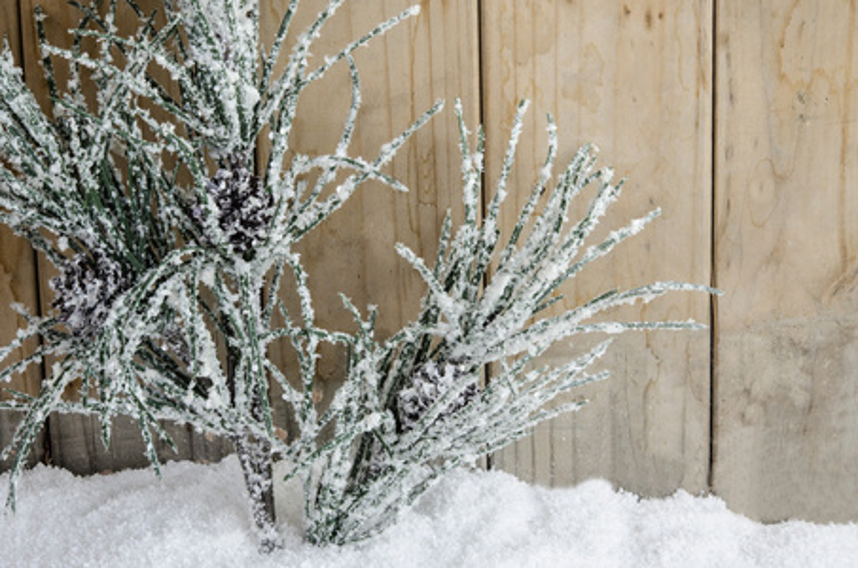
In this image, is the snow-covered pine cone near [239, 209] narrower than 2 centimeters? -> No.
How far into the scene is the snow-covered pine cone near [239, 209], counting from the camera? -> 58.4 centimeters.
